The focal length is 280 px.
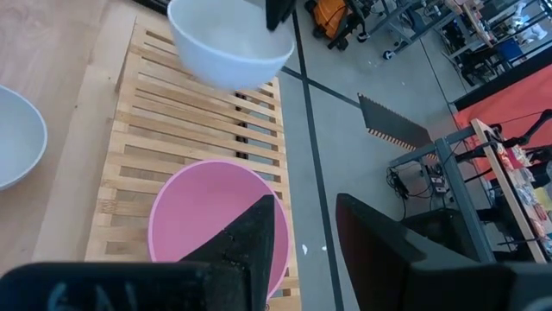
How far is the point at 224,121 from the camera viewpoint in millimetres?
421

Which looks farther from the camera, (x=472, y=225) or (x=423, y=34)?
(x=423, y=34)

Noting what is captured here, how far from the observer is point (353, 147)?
2467mm

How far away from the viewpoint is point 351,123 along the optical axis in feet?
8.60

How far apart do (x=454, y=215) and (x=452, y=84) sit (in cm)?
430.8

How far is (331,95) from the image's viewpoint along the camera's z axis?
102.78 inches

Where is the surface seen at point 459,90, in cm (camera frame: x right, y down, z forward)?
(352.9, -130.2, 537.8)

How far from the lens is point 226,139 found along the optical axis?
0.40 m

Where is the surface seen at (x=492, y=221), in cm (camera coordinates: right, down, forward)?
(163.7, 49.0, 210.9)

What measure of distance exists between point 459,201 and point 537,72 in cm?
299.1

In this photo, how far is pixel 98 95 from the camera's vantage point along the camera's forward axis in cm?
48.6

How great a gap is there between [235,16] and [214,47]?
0.200 feet

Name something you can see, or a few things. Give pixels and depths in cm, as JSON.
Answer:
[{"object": "pink bowl", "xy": [216, 215], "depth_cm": 31.0}]

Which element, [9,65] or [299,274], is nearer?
[9,65]

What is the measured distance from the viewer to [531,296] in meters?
0.04

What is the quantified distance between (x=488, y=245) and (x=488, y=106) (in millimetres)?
3112

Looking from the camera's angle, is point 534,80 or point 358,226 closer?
point 358,226

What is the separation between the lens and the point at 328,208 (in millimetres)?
1960
